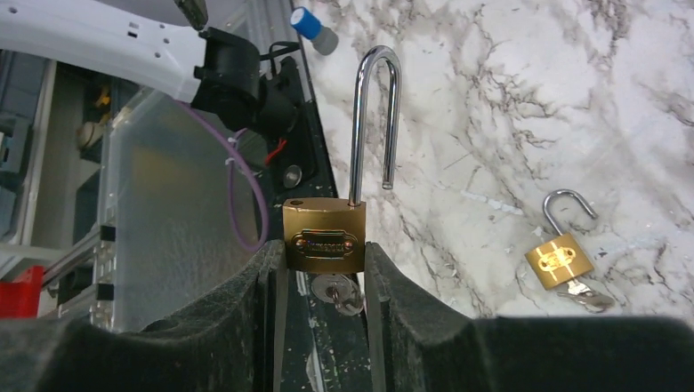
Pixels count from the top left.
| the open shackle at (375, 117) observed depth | 44.0 cm |
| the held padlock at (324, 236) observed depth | 13.7 cm |
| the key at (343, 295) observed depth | 14.9 cm |
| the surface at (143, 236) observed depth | 67.4 cm |
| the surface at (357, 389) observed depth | 36.9 cm |
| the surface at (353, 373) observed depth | 37.6 cm |
